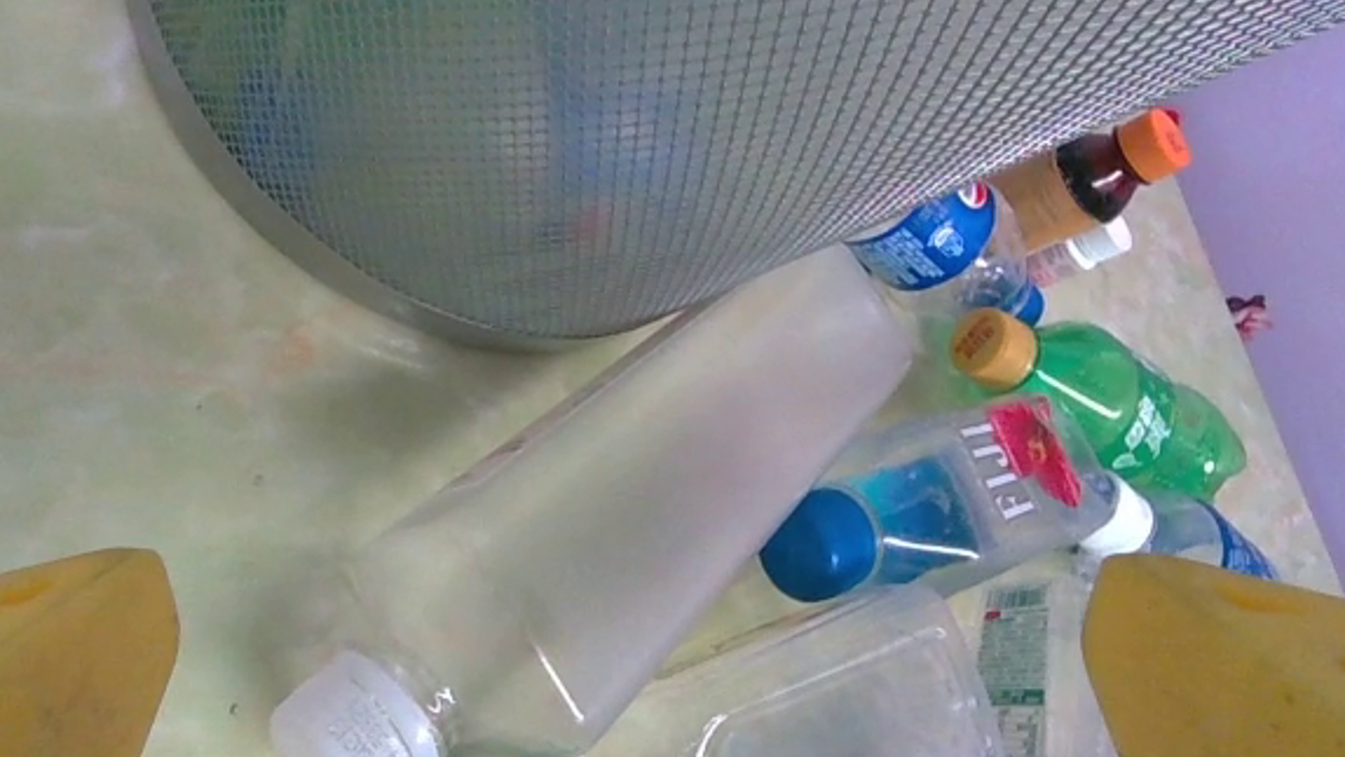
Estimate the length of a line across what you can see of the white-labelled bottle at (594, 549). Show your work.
Real size ≈ 5.6 cm
Opposite edges: (516, 441), (669, 652)
Apparent size = √((669 − 516)² + (652 − 441)²) = 261 px
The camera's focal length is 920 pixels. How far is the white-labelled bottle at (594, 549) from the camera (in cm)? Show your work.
Depth = focal length × real size / apparent size = 920 × 5.6 / 261 = 19.7 cm
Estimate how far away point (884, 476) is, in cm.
28.1
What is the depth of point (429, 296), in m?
0.237
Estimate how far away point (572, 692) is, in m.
0.179
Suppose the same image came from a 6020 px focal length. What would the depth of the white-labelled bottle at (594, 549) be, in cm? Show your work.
Depth = focal length × real size / apparent size = 6020 × 5.6 / 261 = 129.2 cm
